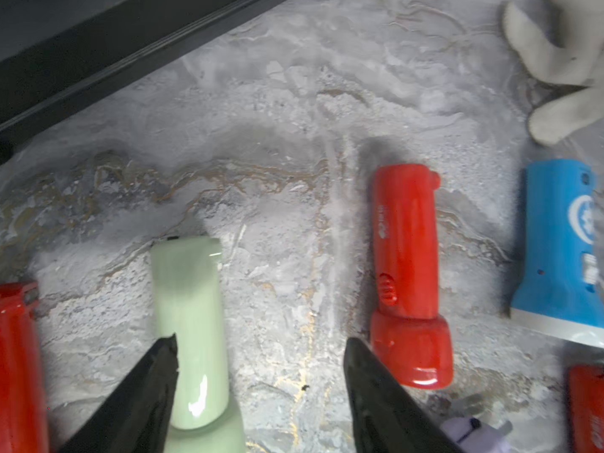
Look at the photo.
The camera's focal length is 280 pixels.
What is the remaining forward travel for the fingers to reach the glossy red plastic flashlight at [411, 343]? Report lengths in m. About 0.047 metres.
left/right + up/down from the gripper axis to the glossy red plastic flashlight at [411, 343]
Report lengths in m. 0.087 metres right / 0.056 metres down.
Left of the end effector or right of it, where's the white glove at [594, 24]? Right.
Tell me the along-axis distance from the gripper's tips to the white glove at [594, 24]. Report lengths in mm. About 173 millimetres.
